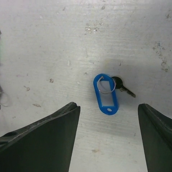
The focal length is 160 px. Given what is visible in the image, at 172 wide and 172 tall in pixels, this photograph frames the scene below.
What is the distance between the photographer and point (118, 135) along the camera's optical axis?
0.608ft

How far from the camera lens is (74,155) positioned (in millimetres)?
227

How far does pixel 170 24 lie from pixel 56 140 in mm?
123

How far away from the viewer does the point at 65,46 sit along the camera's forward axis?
16.1cm

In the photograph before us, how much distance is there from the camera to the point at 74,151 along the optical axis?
0.733ft

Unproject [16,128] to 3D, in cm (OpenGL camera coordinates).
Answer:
(-9.9, -6.1, -24.2)

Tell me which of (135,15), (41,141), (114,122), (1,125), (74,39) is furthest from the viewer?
(1,125)

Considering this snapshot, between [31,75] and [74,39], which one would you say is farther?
[31,75]

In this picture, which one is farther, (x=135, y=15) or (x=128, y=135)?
(x=128, y=135)

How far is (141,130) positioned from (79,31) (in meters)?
0.107

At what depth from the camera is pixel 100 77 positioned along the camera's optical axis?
0.161 m

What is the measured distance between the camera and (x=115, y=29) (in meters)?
0.137

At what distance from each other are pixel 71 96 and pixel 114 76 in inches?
2.30

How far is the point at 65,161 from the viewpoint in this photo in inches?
4.39

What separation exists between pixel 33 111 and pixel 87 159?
99 mm

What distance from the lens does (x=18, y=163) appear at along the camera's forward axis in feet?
0.202

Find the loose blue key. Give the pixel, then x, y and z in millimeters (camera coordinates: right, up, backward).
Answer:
(105, 94), at (21, -9, -167)

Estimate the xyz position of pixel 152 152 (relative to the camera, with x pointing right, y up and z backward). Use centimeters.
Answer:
(4.4, -4.4, -9.7)
